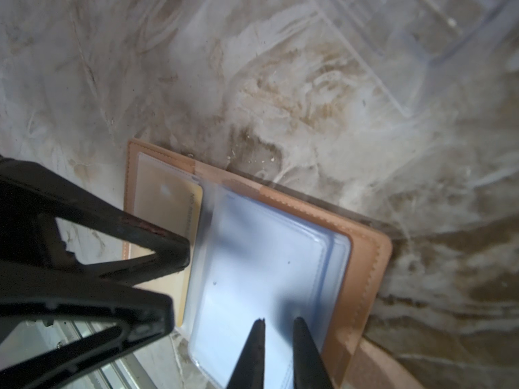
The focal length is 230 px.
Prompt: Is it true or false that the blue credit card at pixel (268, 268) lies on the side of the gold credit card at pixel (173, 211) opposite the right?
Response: false

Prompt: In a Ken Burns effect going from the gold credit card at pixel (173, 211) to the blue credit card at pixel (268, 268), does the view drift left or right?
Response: right

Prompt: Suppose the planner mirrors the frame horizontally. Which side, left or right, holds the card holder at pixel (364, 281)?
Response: left

